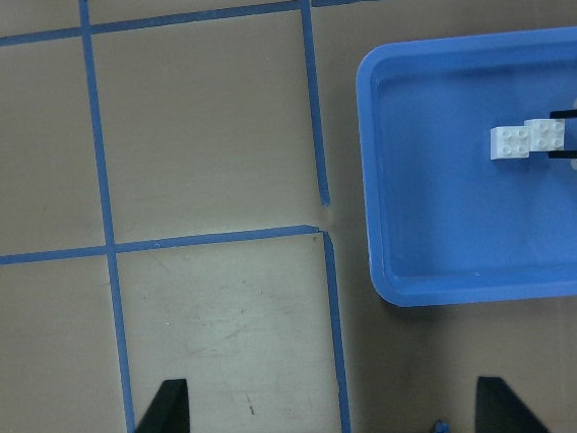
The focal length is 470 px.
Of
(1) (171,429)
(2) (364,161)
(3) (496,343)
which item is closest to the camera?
(1) (171,429)

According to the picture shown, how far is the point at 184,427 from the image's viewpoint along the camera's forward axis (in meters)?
0.14

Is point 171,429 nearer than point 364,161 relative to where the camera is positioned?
Yes

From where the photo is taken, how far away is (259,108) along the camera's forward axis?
19.99 inches

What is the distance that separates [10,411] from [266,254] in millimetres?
345

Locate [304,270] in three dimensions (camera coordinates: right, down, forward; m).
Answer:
(0.017, 0.059, 0.512)

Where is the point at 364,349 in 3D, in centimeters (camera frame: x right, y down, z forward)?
(8.2, 14.4, 51.2)

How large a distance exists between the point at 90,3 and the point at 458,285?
0.49 metres

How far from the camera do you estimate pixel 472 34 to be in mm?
489

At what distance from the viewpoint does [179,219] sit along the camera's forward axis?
20.44 inches

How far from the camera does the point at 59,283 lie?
0.53 meters

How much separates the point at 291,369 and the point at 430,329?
157 mm

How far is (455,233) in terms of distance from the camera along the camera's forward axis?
1.637 feet

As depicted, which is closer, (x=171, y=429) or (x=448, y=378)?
(x=171, y=429)

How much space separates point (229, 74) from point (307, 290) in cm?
24.8

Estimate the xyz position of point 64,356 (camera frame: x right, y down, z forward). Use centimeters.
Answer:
(-25.2, 15.7, 53.5)

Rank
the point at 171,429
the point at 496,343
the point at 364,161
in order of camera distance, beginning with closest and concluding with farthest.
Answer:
the point at 171,429
the point at 364,161
the point at 496,343

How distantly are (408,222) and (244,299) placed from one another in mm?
197

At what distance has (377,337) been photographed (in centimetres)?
51.0

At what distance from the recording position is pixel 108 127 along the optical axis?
52.0 centimetres

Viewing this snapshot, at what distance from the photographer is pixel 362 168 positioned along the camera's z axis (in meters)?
0.50

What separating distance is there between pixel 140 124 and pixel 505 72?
0.39 metres
